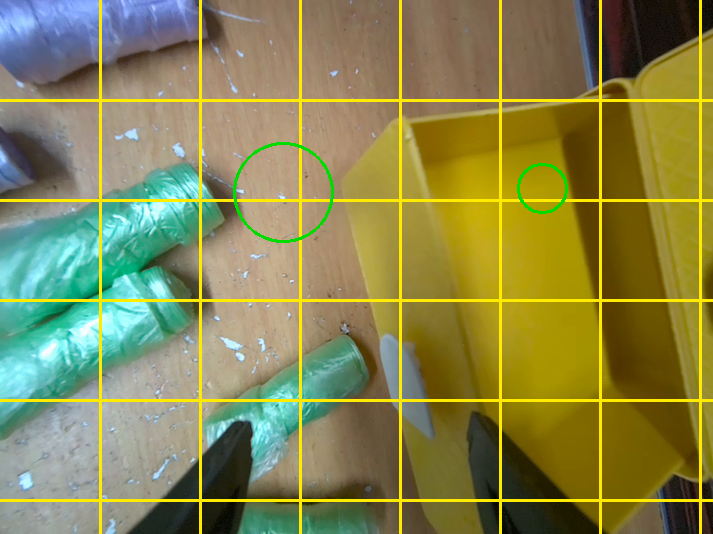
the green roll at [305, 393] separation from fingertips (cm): 10
